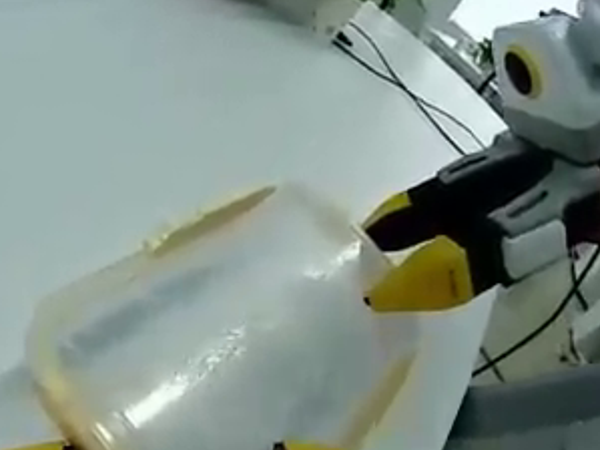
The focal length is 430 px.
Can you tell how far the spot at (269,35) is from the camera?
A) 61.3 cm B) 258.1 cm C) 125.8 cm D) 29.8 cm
A) 61.3 cm
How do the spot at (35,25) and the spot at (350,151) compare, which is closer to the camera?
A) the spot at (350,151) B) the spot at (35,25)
B) the spot at (35,25)
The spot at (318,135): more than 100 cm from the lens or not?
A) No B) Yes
A) No
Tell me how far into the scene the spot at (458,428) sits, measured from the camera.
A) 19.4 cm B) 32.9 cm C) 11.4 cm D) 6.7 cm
B) 32.9 cm
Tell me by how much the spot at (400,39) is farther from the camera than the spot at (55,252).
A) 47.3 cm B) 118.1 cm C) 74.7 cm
B) 118.1 cm
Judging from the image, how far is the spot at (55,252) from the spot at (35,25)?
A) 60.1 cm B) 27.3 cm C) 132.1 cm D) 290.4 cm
B) 27.3 cm
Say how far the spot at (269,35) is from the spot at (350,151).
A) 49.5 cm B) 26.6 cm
B) 26.6 cm
